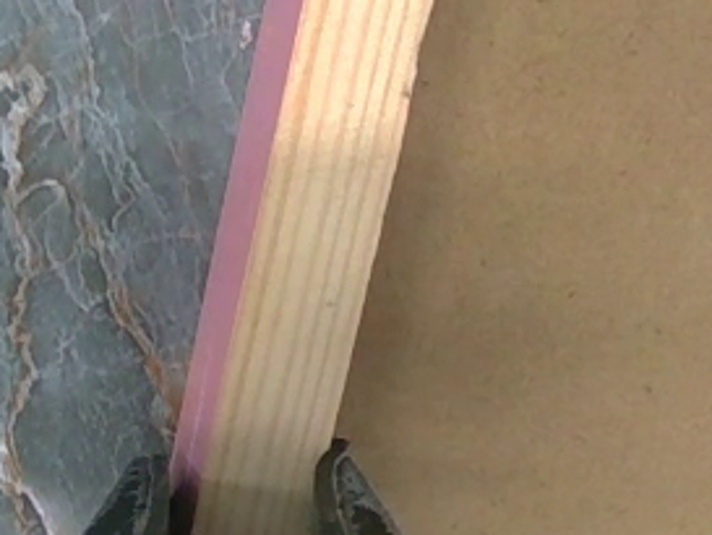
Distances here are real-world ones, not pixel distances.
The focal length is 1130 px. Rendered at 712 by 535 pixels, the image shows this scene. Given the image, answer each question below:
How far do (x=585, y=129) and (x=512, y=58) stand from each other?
1.4cm

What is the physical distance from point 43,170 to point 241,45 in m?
0.030

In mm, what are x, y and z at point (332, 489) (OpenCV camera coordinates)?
(-3, 25, 125)

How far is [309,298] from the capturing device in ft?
0.441

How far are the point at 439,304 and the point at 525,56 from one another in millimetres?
34

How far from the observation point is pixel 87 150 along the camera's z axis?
14.3 centimetres

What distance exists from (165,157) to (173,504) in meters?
0.045

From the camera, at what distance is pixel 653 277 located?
0.535ft

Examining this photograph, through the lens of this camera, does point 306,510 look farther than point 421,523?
No

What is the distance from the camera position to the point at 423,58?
0.479 feet

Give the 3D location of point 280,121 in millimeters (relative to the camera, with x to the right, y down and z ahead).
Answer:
(-9, -16, 129)

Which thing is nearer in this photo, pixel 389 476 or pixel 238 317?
pixel 238 317

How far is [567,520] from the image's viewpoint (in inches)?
6.63

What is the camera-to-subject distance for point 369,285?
0.494ft

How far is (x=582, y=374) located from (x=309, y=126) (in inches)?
2.32

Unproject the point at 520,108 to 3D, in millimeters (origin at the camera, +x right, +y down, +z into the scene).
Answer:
(21, -20, 151)

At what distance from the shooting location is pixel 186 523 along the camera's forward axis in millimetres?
136

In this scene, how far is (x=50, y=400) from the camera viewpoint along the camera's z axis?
0.148 m

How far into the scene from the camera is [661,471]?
171mm

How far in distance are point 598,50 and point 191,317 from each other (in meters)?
0.064

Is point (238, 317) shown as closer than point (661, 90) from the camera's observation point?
Yes
